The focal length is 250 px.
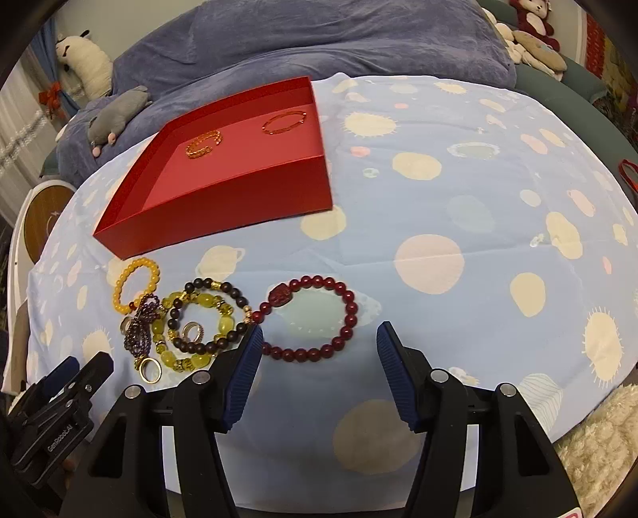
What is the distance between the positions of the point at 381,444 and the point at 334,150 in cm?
24.8

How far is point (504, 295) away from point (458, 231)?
0.191 feet

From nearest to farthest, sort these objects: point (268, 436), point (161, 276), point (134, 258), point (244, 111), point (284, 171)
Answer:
point (268, 436) < point (284, 171) < point (161, 276) < point (134, 258) < point (244, 111)

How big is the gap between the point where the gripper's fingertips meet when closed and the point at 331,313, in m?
0.022

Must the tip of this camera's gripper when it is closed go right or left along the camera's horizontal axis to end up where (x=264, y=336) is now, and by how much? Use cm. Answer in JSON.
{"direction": "left", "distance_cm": 3.6}

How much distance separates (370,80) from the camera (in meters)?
0.340

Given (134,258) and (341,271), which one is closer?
(341,271)

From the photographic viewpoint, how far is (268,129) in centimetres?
28.4

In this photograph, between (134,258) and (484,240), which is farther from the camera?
(134,258)

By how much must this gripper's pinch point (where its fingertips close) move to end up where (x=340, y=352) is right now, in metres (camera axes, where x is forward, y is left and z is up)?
(0.005, -0.010, -0.011)

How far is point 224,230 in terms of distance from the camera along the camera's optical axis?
0.195 meters

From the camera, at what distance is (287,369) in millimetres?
134

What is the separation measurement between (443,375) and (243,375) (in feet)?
0.242

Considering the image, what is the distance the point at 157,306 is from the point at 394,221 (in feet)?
0.629

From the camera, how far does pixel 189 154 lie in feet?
0.924

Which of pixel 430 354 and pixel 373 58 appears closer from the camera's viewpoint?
pixel 430 354

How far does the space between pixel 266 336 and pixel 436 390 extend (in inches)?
4.19

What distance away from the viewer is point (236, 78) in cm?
68.8

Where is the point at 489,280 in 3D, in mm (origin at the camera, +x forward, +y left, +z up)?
(138, -113, -8)

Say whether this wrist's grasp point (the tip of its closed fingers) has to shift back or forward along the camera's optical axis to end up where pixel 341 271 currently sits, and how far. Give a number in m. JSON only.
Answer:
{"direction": "forward", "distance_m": 0.032}

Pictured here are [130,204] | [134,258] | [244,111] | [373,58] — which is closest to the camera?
[134,258]

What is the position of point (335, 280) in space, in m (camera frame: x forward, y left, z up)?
(0.159, -0.010, -0.008)

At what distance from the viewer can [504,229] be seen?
0.505 feet

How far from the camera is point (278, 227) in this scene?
19.0 centimetres

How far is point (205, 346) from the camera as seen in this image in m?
0.139

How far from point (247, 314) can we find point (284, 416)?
6.9 centimetres

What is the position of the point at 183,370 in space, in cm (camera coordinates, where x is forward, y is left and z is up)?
(14.1, 9.4, -7.1)
